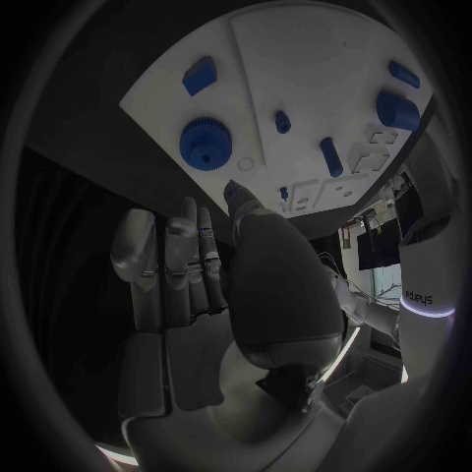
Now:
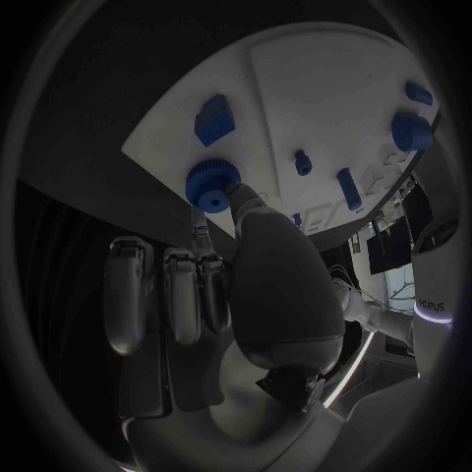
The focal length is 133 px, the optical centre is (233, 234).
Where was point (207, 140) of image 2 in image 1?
[193, 90]
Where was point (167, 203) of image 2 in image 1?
[157, 163]
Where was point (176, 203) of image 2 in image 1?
[165, 163]
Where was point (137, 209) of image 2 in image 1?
[128, 170]
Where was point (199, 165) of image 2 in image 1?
[187, 122]
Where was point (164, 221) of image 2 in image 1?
[153, 185]
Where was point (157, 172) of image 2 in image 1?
[149, 128]
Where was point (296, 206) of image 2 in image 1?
[282, 179]
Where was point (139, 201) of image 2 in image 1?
[130, 160]
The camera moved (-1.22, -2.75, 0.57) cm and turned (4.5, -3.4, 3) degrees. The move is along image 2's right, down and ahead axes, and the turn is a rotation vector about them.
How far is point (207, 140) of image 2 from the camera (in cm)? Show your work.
In image 1: (193, 90)
Lens distortion: too large to triangulate
Estimated depth ≈ 7.0 cm
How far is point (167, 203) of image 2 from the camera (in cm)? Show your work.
In image 1: (157, 163)
Lens distortion: too large to triangulate
Estimated depth ≈ 16.6 cm
